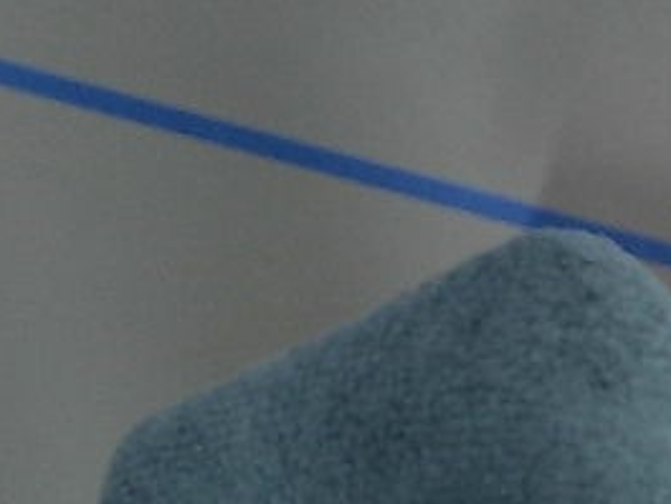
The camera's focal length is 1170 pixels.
Range to pixel (522, 191)?
a: 463 mm
b: 270 mm
c: 157 mm

a

What distance separates pixel (112, 231) from the camera?
a: 794 mm
b: 1325 mm
c: 2211 mm
d: 476 mm

d

Determine the distance from pixel (244, 315) to pixel (110, 226).
a: 30 mm
b: 63 mm

b

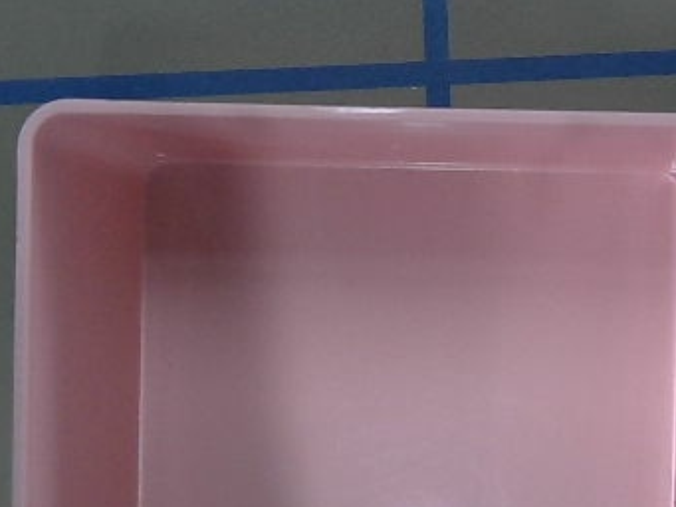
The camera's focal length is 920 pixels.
Range to pixel (361, 14)?
a: 199 mm
b: 382 mm

b

What distance separates pixel (306, 189) from the camera?
a: 382 mm
b: 121 mm
c: 215 mm

a

Determine the distance from pixel (306, 189) to pixel (435, 357).
a: 88 mm
b: 58 mm
c: 134 mm

a

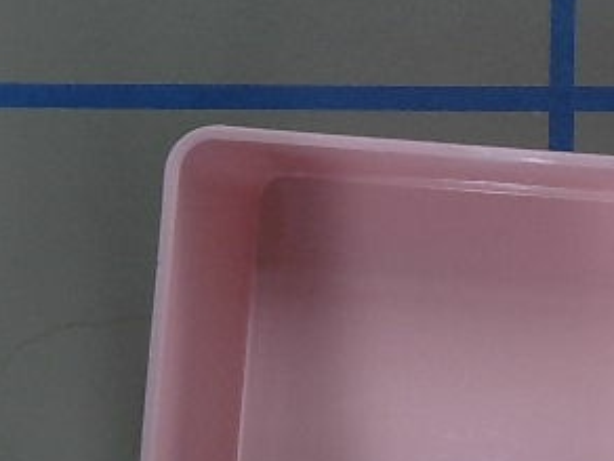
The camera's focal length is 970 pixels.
Range to pixel (421, 417)?
a: 610 mm
b: 396 mm

b

What distance separates pixel (566, 28) from the camera?
a: 626 mm
b: 386 mm
c: 1016 mm

b

Determine the distance from pixel (493, 222) to pixel (421, 417).
a: 84 mm
b: 179 mm
c: 40 mm

a

